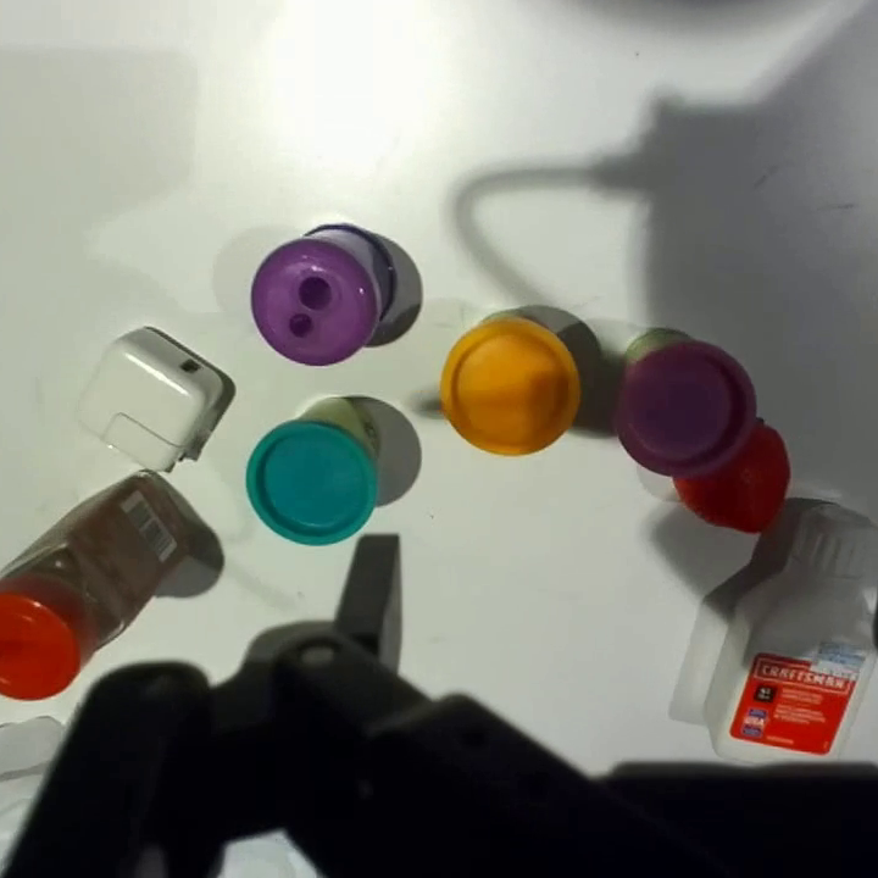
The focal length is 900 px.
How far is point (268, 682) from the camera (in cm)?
11.3
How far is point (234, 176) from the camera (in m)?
0.358
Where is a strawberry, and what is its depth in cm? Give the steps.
Location: (745, 487)
Edge pixels: (701, 517), (788, 456)
Size in pixels = √((788 - 701)² + (517 - 456)²) = 106 px
Physical size ≈ 4.0 cm
Depth = focal length × physical size / size in pixels = 900 × 4.0 / 106 = 34.0 cm
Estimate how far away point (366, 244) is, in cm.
34.2
